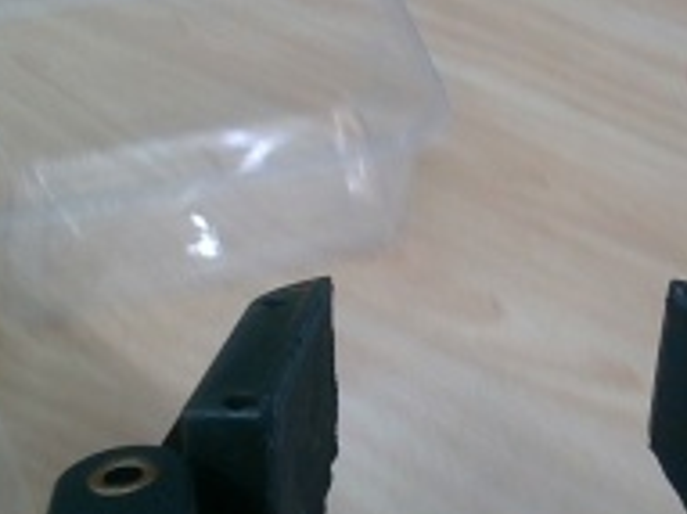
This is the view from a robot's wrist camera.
depth to pixel <142, 5>: 14.4 inches
pixel <652, 5> distance from viewpoint: 14.7 inches
depth of pixel <156, 23>: 14.6 inches
depth of pixel <70, 156>: 13.1 inches
camera range to pixel <347, 102>: 13.4 inches
Euclidean pixel <142, 5>–pixel <70, 156>: 3.2 inches
